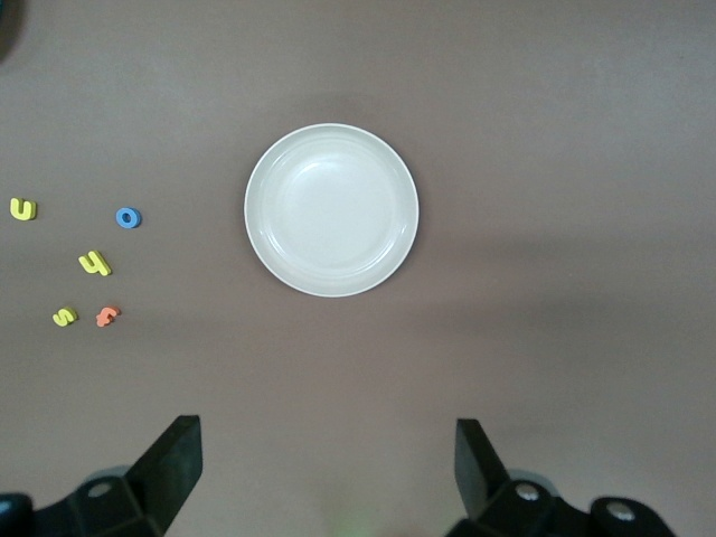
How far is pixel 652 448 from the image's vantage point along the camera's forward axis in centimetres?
60.1

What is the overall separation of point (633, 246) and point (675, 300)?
0.095 meters

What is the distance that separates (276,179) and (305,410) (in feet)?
1.014

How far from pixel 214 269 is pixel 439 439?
0.380 meters

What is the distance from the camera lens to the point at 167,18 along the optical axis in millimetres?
465

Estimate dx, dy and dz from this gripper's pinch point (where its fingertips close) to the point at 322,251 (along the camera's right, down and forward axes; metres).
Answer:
(-0.035, -0.083, 0.362)

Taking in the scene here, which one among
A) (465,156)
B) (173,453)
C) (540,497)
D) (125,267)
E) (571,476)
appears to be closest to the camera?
(540,497)

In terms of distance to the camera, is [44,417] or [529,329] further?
[44,417]

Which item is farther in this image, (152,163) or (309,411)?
(309,411)

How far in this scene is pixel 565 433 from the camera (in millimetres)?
595

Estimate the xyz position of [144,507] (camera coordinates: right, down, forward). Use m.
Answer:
(-0.057, 0.062, 0.113)

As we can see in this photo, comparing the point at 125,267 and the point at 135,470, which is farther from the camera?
the point at 125,267

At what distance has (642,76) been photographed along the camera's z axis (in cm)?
47.8

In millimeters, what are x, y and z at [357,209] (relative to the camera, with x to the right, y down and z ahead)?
(-4, -71, 512)

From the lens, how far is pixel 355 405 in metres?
0.587

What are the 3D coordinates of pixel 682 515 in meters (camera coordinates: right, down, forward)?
(0.471, 0.358, 0.629)

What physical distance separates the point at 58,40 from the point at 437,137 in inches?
17.02

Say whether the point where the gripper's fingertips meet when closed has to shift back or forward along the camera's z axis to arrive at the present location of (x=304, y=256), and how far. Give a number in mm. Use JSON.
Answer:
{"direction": "forward", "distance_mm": 363}

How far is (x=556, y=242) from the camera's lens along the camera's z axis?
0.526 meters

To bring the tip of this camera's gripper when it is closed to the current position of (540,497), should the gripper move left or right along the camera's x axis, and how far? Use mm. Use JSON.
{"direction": "right", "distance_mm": 53}

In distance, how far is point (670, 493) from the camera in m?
0.620

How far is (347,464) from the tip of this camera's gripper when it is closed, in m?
0.498

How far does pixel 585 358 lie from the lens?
0.566 metres

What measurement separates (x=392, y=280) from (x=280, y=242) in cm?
14.4

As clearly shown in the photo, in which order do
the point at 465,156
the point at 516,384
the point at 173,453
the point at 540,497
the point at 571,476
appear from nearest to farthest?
the point at 540,497 → the point at 173,453 → the point at 465,156 → the point at 516,384 → the point at 571,476

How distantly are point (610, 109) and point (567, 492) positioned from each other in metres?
0.523

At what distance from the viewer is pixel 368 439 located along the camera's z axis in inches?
23.64
